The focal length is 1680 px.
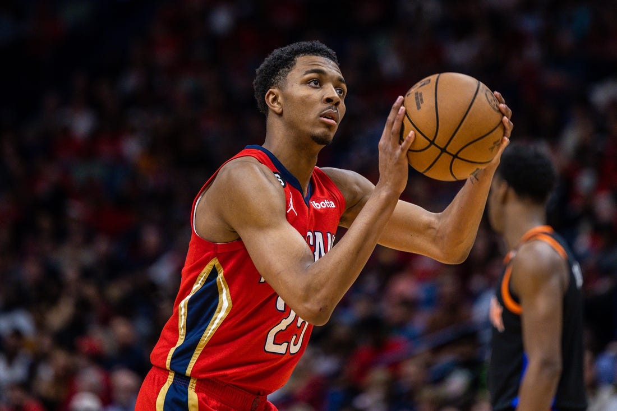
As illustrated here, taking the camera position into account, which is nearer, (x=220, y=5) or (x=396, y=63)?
(x=396, y=63)

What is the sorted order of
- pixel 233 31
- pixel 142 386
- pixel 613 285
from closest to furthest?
pixel 142 386, pixel 613 285, pixel 233 31

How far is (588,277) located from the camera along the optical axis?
613 inches

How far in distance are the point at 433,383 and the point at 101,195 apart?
11.0m

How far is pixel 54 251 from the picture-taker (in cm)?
2412

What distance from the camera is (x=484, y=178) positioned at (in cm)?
782

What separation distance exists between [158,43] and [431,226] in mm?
21865

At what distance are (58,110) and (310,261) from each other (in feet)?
77.7

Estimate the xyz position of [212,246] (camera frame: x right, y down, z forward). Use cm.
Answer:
(-42, 18, 730)

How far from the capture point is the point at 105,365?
19734 millimetres

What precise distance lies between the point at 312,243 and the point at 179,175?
58.5 feet

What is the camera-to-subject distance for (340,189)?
8.53 meters

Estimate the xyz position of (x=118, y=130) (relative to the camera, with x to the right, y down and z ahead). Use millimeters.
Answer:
(-3122, -1236, 27672)

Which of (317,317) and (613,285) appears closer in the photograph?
(317,317)

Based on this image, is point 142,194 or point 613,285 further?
point 142,194

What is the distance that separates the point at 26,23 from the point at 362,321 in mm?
16449

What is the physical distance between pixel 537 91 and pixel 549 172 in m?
11.9

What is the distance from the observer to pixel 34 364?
801 inches

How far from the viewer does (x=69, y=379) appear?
758 inches

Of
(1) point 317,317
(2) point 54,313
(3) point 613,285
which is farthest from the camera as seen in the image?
(2) point 54,313

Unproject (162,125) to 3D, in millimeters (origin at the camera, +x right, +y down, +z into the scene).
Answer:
(-2307, -1271, 26672)

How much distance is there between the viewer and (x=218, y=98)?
26875mm

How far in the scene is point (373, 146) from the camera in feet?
74.2
